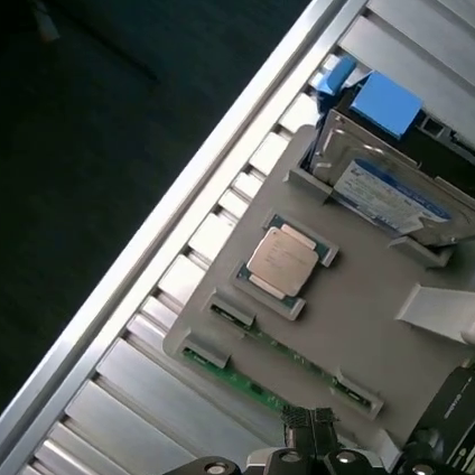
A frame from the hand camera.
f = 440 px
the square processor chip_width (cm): 4.4
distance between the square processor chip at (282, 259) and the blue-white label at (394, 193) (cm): 10.9
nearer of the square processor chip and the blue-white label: blue-white label
